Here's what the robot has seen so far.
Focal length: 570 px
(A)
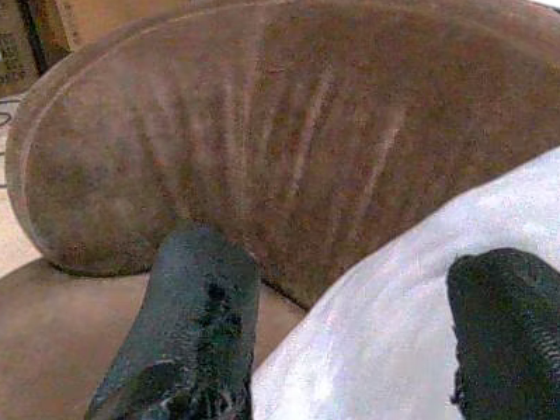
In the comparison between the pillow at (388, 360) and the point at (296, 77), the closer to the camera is the pillow at (388, 360).
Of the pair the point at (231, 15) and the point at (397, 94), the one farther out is the point at (231, 15).
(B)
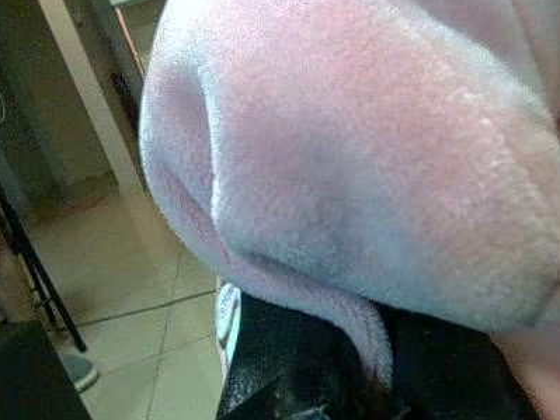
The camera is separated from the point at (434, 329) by 6.5 centimetres.
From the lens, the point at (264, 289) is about 6.7 centimetres away.
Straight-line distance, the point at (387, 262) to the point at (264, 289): 1.6 centimetres.
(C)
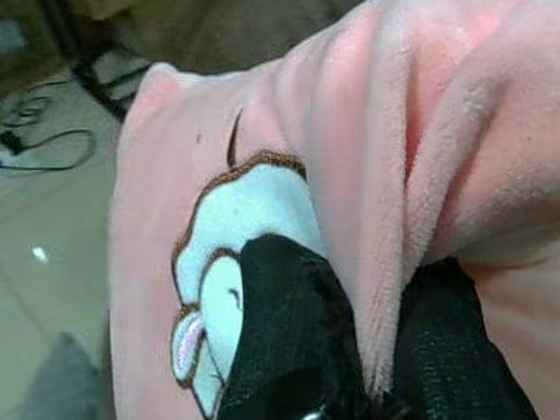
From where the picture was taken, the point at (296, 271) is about 7.4 centimetres away.
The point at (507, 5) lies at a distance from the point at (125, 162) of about 17.1 centimetres.
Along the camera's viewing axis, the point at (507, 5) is 7.6 centimetres out.
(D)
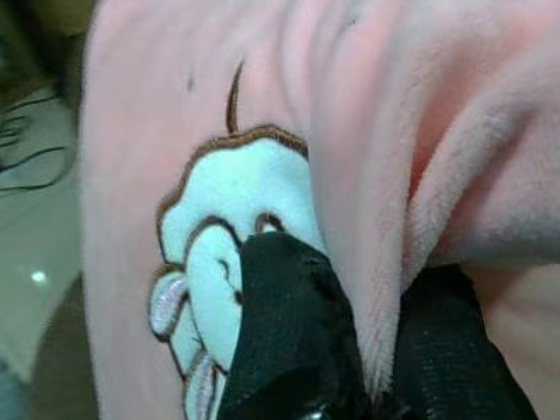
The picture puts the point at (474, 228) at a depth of 6.7 centimetres.
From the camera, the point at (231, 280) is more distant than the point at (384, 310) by 6.1 centimetres.
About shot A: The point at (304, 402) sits 27.7 centimetres from the camera.
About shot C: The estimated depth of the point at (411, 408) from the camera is 5.9 centimetres.
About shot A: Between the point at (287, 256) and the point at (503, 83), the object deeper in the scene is the point at (287, 256).
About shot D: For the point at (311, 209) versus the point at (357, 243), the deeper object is the point at (311, 209).
